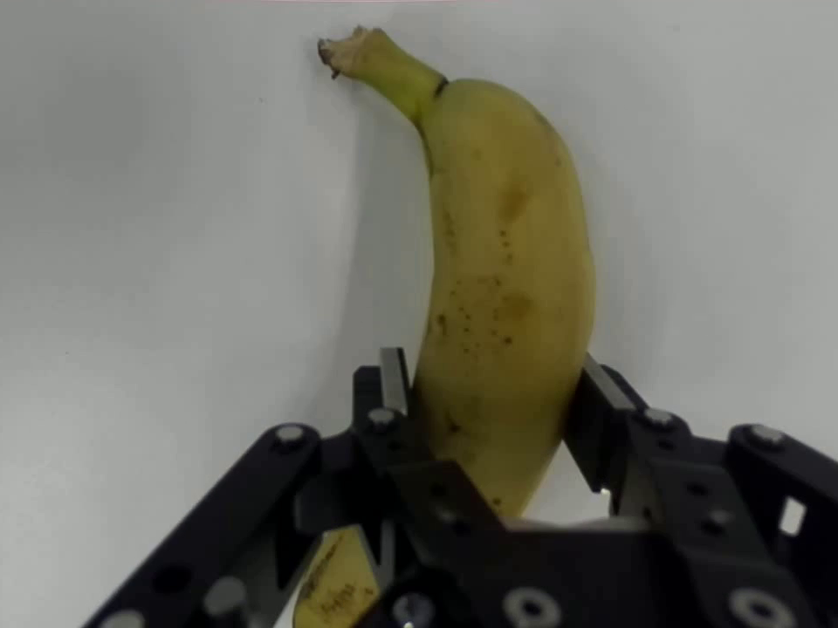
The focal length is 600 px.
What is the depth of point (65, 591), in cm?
22.3
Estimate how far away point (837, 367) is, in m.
0.153
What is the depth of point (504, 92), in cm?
13.9
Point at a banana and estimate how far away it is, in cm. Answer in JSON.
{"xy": [510, 308], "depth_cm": 13.4}
